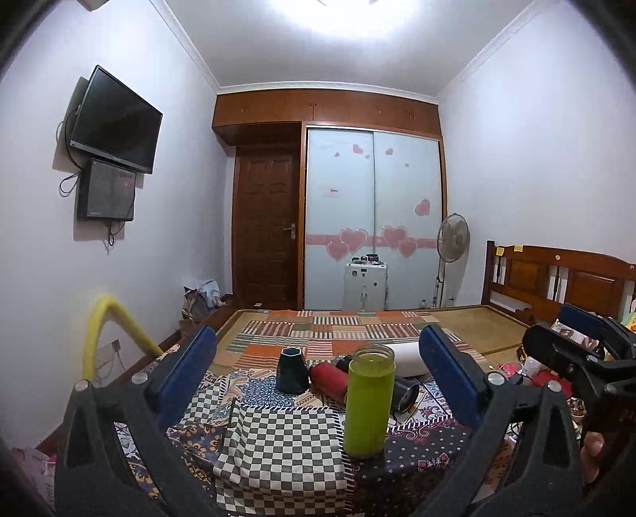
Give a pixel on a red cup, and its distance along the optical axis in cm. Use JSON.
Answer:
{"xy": [328, 378], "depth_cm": 43.4}

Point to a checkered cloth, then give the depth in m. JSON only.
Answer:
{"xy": [278, 446], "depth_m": 0.293}

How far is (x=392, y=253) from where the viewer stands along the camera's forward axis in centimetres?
237.3

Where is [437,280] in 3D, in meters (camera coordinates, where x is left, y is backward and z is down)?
(-1.147, -2.145, 0.235)

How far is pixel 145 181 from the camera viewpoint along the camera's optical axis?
4.123ft

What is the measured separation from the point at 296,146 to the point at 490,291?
263.4 cm

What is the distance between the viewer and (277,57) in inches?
65.01

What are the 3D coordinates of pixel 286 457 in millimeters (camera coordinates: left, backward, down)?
(46, -268, 296)

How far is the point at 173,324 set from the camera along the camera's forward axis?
166.6 cm

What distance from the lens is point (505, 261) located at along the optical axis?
1388mm

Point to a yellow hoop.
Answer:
[107, 338]

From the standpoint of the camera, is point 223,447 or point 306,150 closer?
point 223,447

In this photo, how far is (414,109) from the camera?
2206 millimetres

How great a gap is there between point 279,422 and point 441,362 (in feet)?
1.260

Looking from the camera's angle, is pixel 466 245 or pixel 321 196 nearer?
pixel 466 245

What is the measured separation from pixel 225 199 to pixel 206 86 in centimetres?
144.0

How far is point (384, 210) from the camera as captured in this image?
233.8 centimetres

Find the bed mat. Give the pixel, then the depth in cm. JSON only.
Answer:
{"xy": [338, 330], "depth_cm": 126.8}

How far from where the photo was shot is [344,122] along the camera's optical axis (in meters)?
2.219

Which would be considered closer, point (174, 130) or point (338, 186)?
point (174, 130)

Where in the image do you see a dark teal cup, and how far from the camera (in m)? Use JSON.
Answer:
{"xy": [292, 370], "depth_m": 0.456}

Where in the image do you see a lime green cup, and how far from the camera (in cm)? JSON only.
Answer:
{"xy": [369, 402], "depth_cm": 25.8}

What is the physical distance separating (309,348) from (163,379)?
3.431 feet
